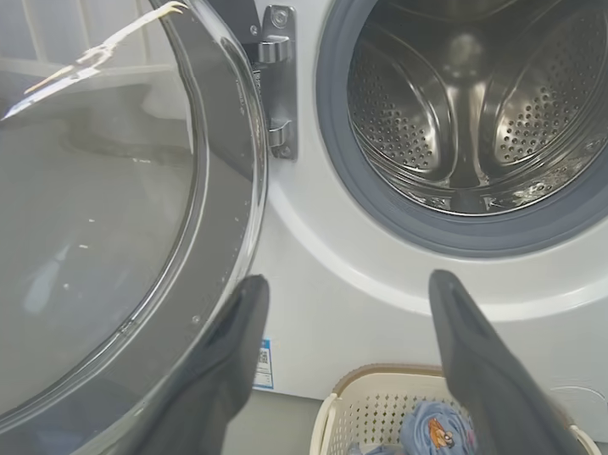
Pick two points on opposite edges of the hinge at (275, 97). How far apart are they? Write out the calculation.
Physical size ≈ 13.9 cm
Edge pixels: (273, 5), (277, 157)
Size in the image = √((277 - 273)² + (157 - 5)²) = 152 px
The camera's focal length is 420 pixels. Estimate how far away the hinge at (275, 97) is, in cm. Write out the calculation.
Distance = focal length · physical size / size in the image = 420 · 13.9 / 152 = 38.4 cm
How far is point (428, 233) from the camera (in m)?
0.453
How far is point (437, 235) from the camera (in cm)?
45.3
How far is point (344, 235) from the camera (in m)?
0.464
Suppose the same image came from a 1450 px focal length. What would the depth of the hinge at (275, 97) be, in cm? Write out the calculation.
Distance = focal length · physical size / size in the image = 1450 · 13.9 / 152 = 132.6 cm
